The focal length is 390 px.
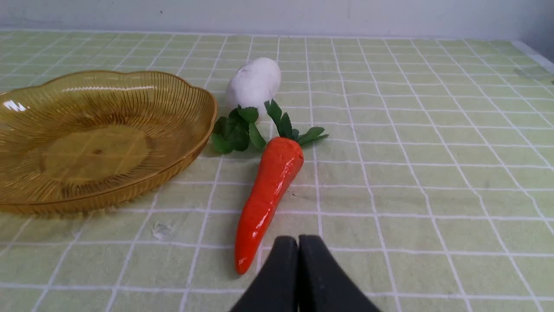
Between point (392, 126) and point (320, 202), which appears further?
point (392, 126)

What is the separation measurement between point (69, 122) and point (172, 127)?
0.378 ft

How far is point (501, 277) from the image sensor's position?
290mm

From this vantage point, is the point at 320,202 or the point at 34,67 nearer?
the point at 320,202

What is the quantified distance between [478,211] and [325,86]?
285 millimetres

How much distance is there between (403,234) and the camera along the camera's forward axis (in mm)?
324

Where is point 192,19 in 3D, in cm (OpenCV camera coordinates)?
(-17.2, -26.7, 73.5)

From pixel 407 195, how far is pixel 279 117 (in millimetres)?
148

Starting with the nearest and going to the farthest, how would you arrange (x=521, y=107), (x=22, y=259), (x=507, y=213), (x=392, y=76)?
(x=22, y=259), (x=507, y=213), (x=521, y=107), (x=392, y=76)

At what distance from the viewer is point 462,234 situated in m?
0.326

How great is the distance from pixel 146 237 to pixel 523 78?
57.8cm

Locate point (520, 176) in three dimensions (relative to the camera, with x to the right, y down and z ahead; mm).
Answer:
(234, 13, 393)

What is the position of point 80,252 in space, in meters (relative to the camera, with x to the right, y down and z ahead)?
(-0.156, 0.068, 0.300)

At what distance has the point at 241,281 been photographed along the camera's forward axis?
0.927ft

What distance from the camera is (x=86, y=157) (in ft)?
1.318

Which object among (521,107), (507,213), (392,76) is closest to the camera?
(507,213)

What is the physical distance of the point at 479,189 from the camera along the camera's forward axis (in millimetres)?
375

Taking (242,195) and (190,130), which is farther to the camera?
(190,130)

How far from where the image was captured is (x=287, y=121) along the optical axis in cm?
39.4

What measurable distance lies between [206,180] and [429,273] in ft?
0.694

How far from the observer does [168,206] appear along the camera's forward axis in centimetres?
34.5

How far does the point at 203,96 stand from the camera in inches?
17.75

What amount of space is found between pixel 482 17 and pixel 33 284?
0.779 meters
